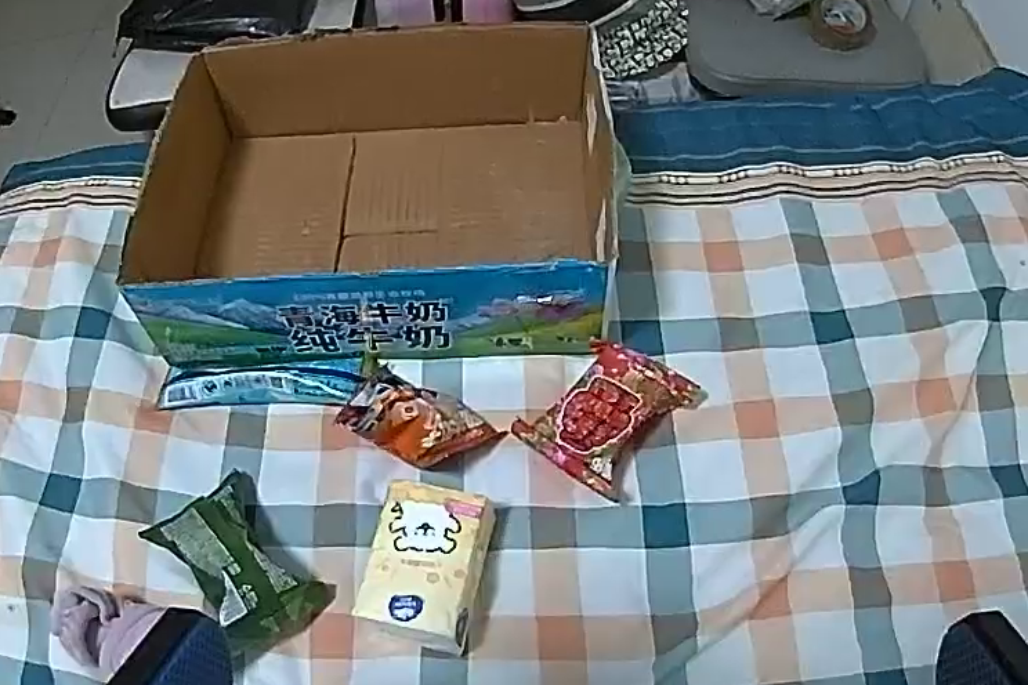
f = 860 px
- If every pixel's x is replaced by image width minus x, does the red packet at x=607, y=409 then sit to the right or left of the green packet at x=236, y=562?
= left
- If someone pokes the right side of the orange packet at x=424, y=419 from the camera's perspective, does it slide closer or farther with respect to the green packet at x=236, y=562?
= closer
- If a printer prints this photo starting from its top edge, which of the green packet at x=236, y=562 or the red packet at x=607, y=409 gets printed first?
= the red packet
